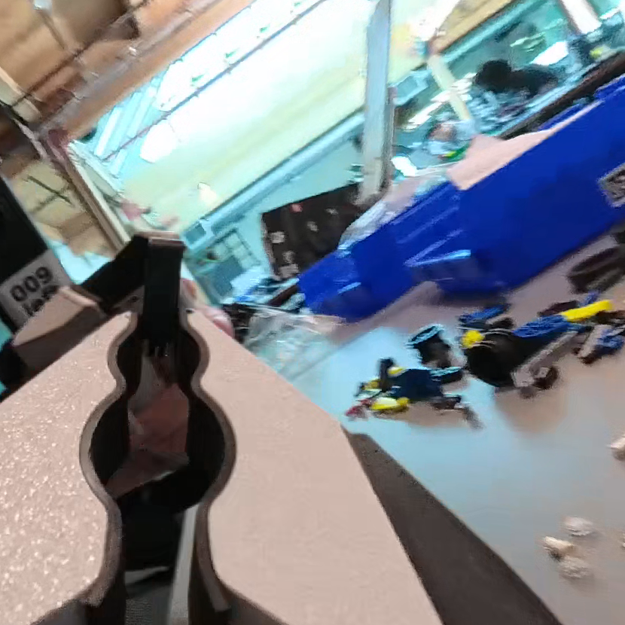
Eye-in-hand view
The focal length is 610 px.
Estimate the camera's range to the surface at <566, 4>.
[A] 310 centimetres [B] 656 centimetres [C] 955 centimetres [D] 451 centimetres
[D]
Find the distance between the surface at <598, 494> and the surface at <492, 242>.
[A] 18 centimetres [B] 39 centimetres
[B]
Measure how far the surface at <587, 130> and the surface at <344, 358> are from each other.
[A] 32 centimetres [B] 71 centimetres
[A]
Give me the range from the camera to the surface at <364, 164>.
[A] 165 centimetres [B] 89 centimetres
[A]
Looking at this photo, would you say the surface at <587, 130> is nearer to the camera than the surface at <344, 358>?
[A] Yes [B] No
[A]
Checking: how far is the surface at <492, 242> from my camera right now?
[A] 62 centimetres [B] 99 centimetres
[A]
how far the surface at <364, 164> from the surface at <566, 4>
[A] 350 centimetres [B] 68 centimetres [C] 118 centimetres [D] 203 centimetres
[A]
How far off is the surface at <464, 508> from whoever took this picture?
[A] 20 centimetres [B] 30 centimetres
[B]
